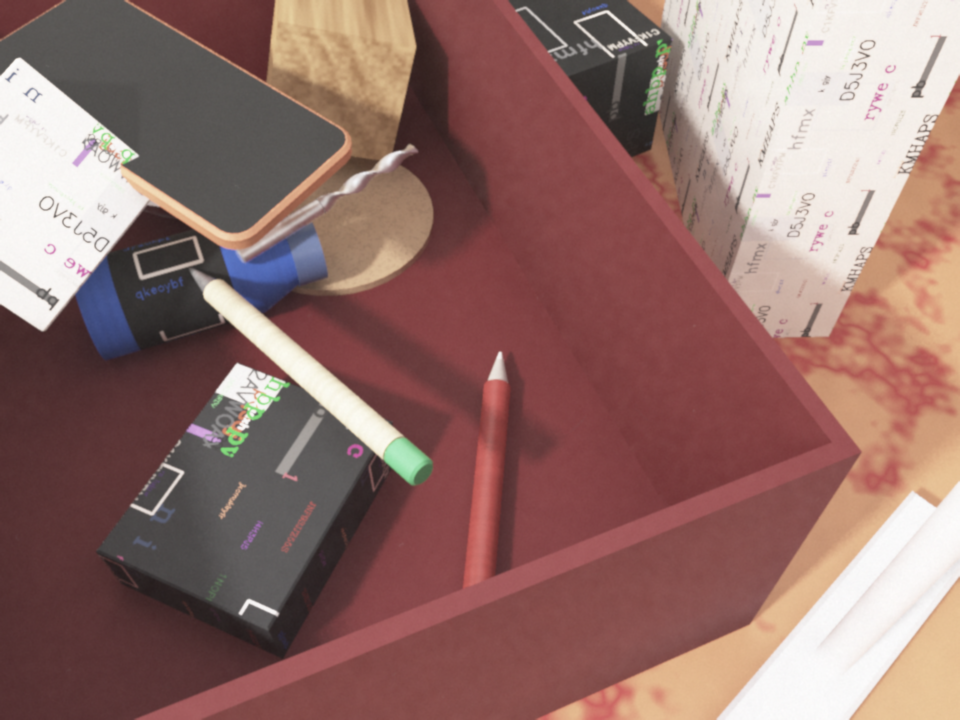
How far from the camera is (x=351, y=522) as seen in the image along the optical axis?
0.337 m

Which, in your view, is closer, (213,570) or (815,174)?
(213,570)

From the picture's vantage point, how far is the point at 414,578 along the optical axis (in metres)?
0.335

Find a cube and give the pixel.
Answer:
(346, 64)

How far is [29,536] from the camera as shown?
345 millimetres

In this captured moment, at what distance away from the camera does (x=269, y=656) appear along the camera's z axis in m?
0.317

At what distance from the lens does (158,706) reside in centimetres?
30.7

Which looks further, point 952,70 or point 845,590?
point 845,590

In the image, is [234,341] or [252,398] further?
[234,341]

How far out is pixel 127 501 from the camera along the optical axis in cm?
35.4

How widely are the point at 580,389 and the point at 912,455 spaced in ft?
0.452

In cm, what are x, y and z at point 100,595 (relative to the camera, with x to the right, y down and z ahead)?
(-13.9, 8.6, 33.1)

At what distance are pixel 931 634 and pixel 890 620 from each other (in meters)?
0.079

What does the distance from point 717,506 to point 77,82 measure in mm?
288

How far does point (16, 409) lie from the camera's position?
380mm

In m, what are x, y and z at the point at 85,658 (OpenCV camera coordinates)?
(-0.138, 0.104, 0.317)

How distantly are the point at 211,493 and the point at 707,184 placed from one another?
0.248 meters

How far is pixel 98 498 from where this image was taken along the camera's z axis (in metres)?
0.355
